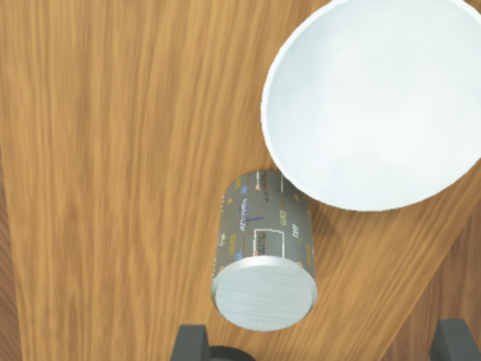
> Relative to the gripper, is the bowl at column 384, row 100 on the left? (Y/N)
N
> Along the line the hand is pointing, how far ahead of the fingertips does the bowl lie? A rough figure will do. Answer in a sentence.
Measured along the approach axis, the fingertips are short of the bowl by 26 centimeters.
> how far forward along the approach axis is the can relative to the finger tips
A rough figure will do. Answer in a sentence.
Along the gripper's pointing direction, the can lies ahead of the fingertips by 16 centimeters.
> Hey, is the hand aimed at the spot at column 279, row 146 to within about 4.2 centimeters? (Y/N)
N
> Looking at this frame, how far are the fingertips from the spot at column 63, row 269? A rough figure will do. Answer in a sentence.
Right now, the spot at column 63, row 269 is 41 centimeters from the gripper tips.
